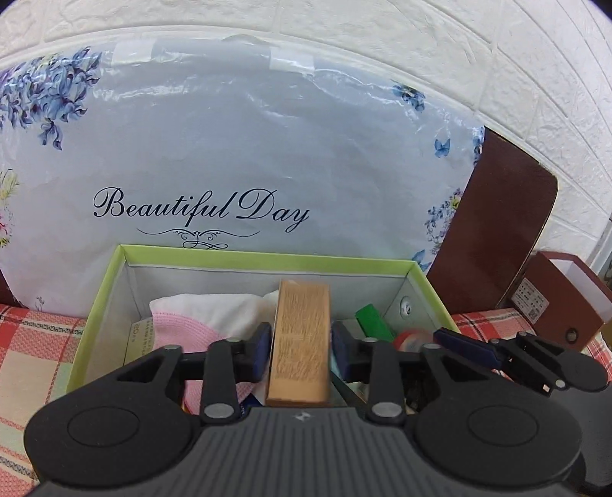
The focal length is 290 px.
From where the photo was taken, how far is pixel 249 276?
24.0cm

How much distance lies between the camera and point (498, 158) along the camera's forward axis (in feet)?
0.740

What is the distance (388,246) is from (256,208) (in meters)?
0.129

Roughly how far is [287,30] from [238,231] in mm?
160

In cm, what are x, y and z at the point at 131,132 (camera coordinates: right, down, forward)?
(-11.5, -8.5, 15.2)

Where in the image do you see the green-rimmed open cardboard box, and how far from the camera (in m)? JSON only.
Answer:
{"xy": [267, 260], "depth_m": 0.235}

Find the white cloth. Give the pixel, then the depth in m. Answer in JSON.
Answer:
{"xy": [214, 310], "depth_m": 0.161}

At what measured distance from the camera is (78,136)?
139 millimetres

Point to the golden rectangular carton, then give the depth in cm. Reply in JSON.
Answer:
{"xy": [300, 337], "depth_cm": 13.1}

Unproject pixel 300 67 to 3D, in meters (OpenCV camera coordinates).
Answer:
(-0.001, -0.124, 0.154)

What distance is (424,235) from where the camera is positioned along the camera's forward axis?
0.262 meters

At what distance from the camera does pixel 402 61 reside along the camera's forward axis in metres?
0.178

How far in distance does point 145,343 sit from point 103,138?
0.165m

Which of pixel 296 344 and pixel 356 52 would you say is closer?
pixel 296 344

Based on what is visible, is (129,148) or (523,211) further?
(523,211)

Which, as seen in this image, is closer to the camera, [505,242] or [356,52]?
[356,52]

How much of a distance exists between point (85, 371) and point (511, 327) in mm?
511

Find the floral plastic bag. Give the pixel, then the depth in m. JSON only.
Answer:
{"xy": [229, 152], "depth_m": 0.180}

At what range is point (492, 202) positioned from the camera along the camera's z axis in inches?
10.16

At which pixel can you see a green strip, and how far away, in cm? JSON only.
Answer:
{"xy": [371, 321], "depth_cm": 25.1}

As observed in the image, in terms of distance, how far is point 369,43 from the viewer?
0.167 m

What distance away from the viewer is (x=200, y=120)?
0.161 m
